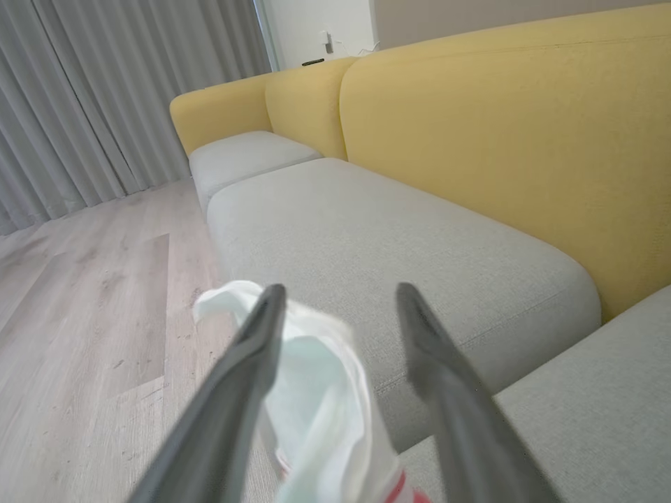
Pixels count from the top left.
* **camera range to the spot at (154, 323):** 4.0 ft.
* **camera range to the spot at (151, 82):** 9.1 ft.
* **camera range to the spot at (211, 187):** 4.5 ft.
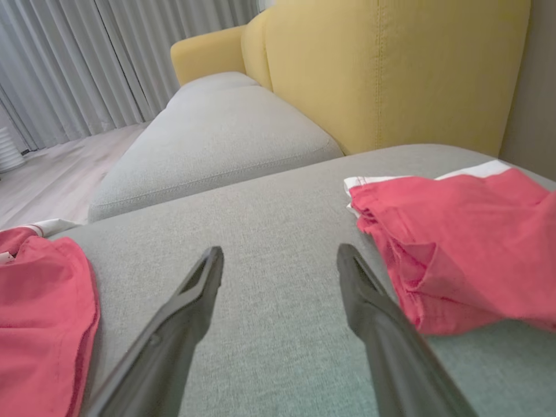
* **camera range to the spot at (83, 32):** 9.5 ft.
* **camera range to the spot at (149, 76):** 10.5 ft.
* **camera range to the spot at (80, 368):** 0.5 ft.
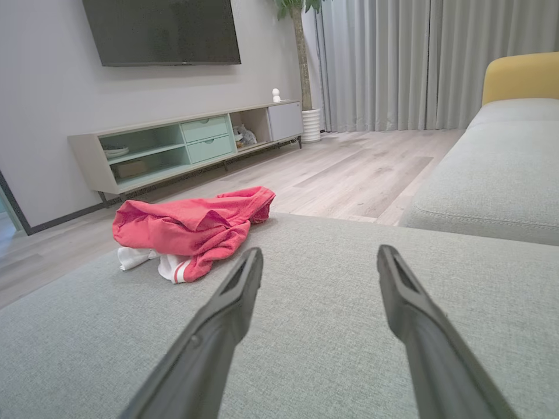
* **camera range to the spot at (135, 138):** 7.2 ft.
* **camera range to the spot at (391, 34):** 10.5 ft.
* **camera range to the spot at (548, 183):** 1.6 ft.
